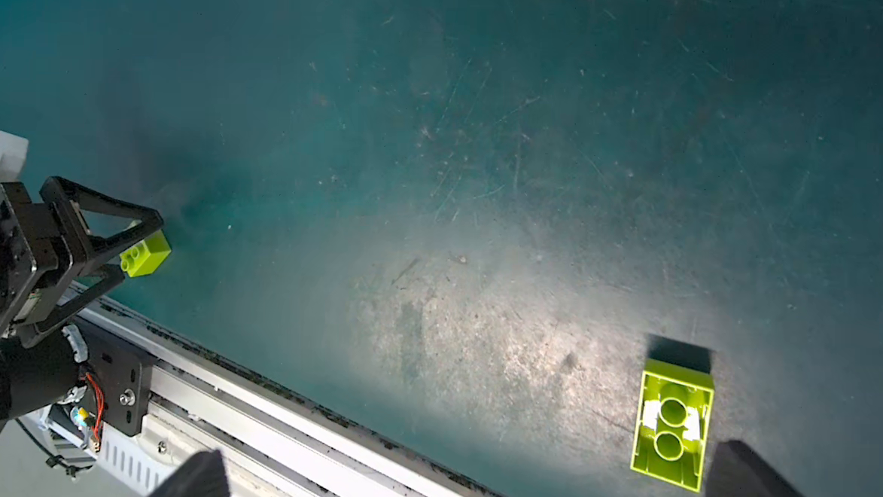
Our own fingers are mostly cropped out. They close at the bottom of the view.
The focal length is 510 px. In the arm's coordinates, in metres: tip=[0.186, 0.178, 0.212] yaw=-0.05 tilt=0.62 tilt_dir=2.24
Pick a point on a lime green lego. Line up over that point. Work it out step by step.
Lime green lego: pixel (674, 414)
Spot straight below the gripper: (599, 280)
Offset right in the image ≈ 0.038 m
Offset up in the image ≈ -0.055 m
Image right, in the arm's axes = (cos(yaw), sin(yaw)) = (cos(-0.05), sin(-0.05)) = (0.999, -0.050)
Image up, in the arm's axes = (-sin(yaw), cos(yaw)) = (0.050, 0.999)
Move = offset right * image right + offset up * image up = 0.038 * (0.999, -0.050) + (-0.055) * (0.050, 0.999) = (0.035, -0.057) m
Target = tip + move = (0.186, 0.178) + (0.035, -0.057) = (0.221, 0.121) m
Length of the move = sqrt(0.035^2 + (-0.057)^2) = 0.067 m
Already lined up (within 0.02 m)? 0.067 >= 0.02, so no
